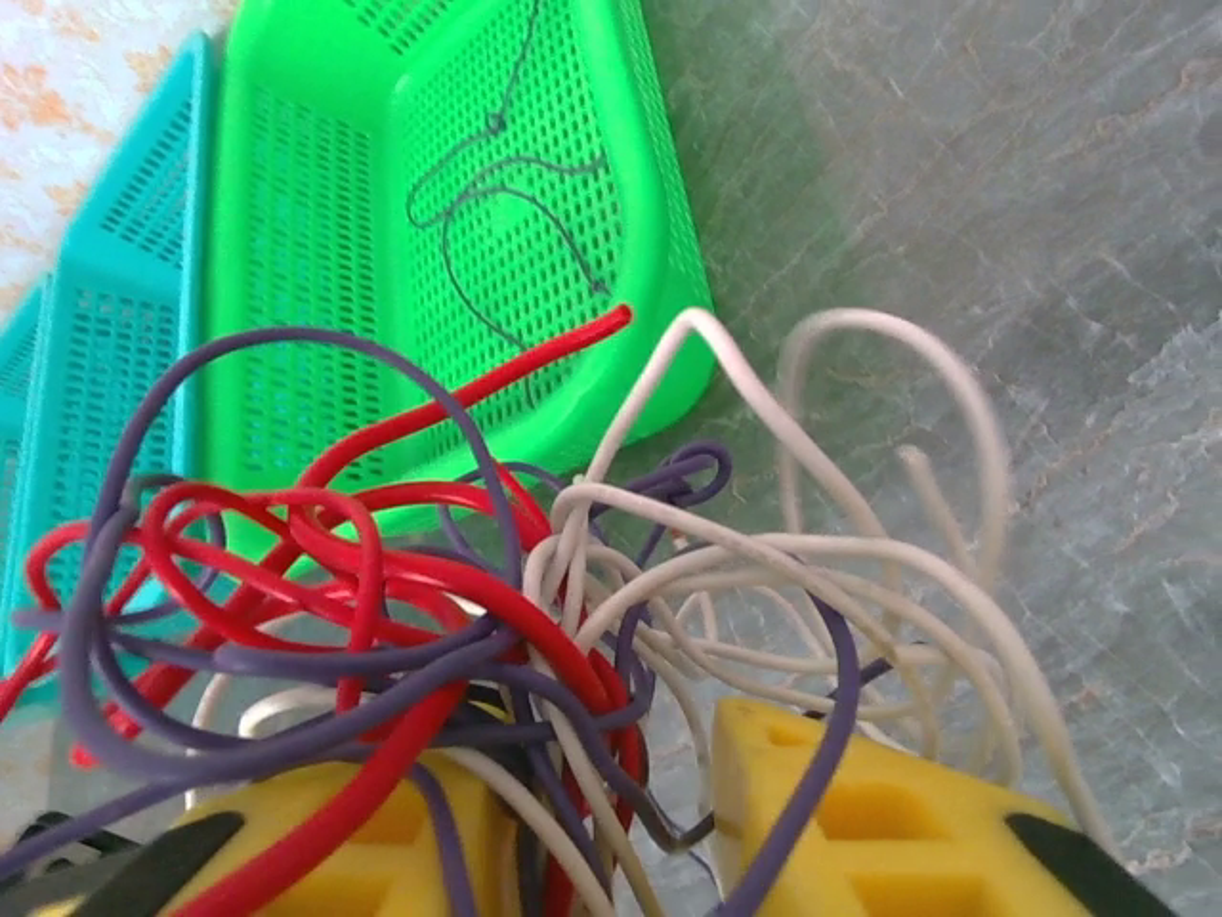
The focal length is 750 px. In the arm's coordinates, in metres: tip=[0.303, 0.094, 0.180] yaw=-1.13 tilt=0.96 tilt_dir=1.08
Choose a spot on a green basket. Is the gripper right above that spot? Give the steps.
Green basket: at (451, 182)
Where the gripper would land: (621, 733)
Offset right in the image ≈ -0.247 m
Offset up in the image ≈ 0.269 m
Image right, in the arm's axes = (cos(yaw), sin(yaw)) = (cos(-1.13), sin(-1.13)) = (0.427, -0.904)
Image up, in the arm's axes = (-sin(yaw), cos(yaw)) = (0.904, 0.427)
Move = offset right × image right + offset up × image up = -0.247 × (0.427, -0.904) + 0.269 × (0.904, 0.427) = (0.138, 0.338) m
Goal = tip + move = (0.303, 0.094) + (0.138, 0.338) = (0.441, 0.432) m
Length of the move = √(0.138² + 0.338²) = 0.365 m
Lined up (within 0.02 m)? 0.365 ≥ 0.02, so no
